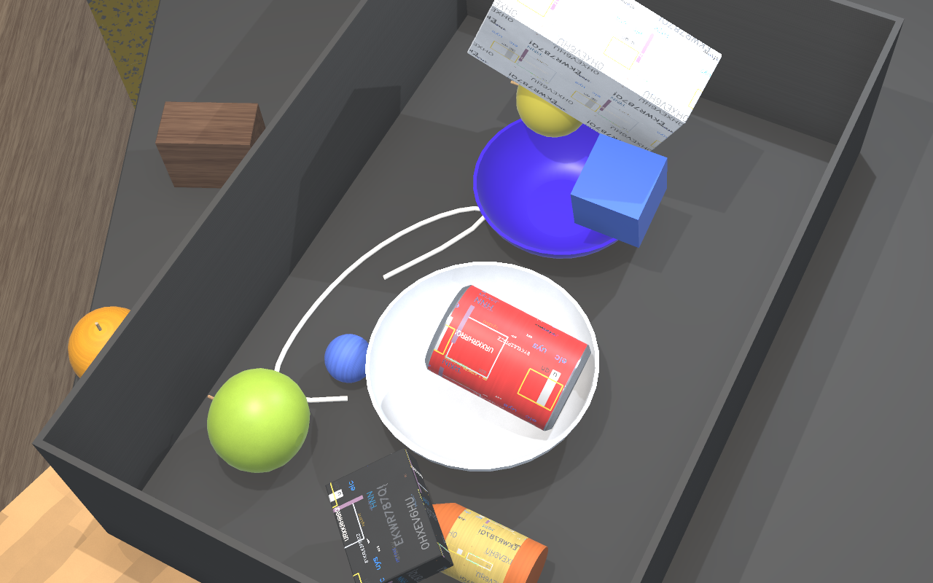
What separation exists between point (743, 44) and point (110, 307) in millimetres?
577

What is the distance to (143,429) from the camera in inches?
38.73

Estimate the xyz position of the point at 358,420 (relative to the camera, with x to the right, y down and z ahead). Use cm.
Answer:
(-8.7, 10.4, 104.0)

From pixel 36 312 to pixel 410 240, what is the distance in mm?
794

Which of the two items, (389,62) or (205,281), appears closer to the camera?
(205,281)

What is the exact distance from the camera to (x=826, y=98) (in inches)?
43.71

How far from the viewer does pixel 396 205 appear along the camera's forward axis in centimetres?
114.7

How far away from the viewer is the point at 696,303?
1.08m

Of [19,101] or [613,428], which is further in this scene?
[19,101]

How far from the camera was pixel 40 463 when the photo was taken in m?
1.73

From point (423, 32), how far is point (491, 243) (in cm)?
21.2

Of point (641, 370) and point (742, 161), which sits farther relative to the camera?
point (742, 161)

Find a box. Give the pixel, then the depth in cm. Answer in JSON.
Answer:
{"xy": [388, 522], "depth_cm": 91.9}

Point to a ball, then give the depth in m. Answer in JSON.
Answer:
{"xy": [347, 358], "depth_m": 1.027}

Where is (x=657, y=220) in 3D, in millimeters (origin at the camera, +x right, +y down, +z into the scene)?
(166, -62, 1122)

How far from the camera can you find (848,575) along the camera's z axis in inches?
37.62

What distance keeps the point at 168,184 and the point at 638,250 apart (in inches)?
17.02

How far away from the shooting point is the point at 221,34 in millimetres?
1271

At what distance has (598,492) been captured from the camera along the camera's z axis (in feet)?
3.27
